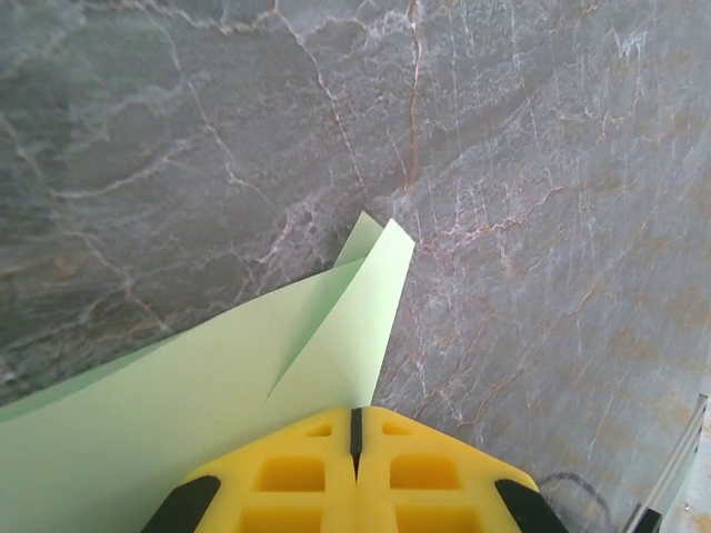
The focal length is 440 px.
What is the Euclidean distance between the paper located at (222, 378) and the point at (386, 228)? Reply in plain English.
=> 4.4 cm or so.
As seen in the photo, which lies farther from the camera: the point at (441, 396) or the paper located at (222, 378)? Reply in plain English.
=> The point at (441, 396) is deeper.
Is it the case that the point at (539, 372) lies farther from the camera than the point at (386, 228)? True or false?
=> True.
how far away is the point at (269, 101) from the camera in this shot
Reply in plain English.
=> About 6.9 cm from the camera.
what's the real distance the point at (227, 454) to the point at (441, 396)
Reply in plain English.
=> 6.6 cm
